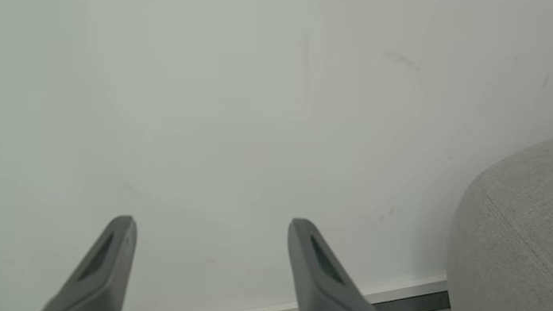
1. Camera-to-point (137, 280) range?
Approx. 68.4 cm
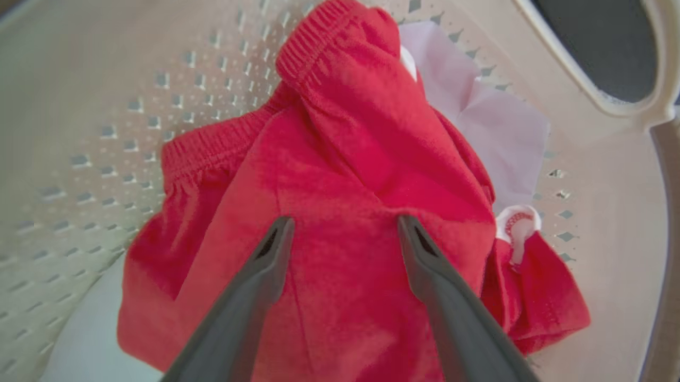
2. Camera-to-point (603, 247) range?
Approx. 12.6 cm
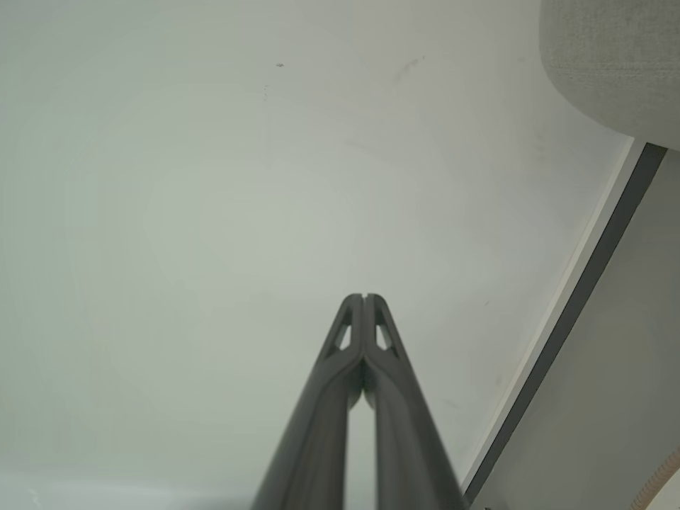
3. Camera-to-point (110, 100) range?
Approx. 49.0 cm
